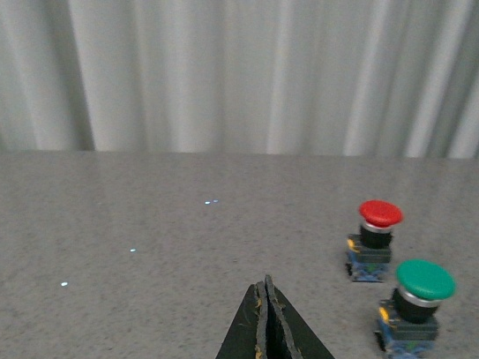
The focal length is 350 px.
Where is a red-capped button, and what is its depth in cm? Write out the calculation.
Pixel: (380, 213)
Opposite edges: (359, 207), (400, 220)
Size in pixels = √((400 - 359)² + (220 - 207)²) = 43 px
Physical size ≈ 3.7 cm
Distance = focal length × physical size / size in pixels = 350 × 3.7 / 43 = 30.1 cm
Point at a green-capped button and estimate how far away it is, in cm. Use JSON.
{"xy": [423, 278], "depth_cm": 24.1}
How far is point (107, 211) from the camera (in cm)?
46.9
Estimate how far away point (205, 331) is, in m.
0.294
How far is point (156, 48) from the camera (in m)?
0.574
